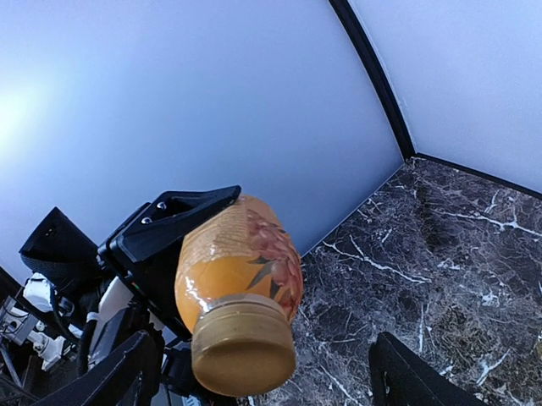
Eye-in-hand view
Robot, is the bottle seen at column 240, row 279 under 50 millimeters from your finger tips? yep
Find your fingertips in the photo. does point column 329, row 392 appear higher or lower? lower
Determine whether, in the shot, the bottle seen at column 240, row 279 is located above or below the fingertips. above
